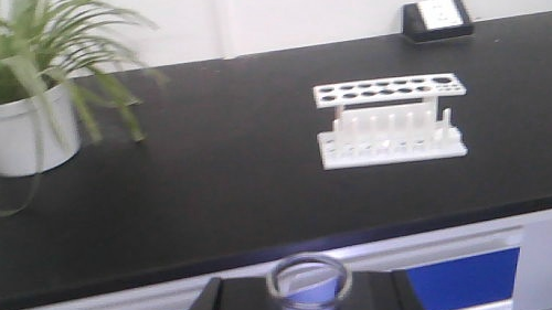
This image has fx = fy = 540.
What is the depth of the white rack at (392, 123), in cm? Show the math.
Physical span ~ 13.1 cm
Edge pixels: (388, 78), (396, 161)
Span in pixels = sqrt((396 - 388)**2 + (161 - 78)**2) = 83 px
Distance = focal length * physical span / span in pixels = 540 * 13.1 / 83 = 85.2 cm
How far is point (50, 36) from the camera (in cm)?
81.3
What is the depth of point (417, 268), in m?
0.771
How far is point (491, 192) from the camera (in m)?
0.735
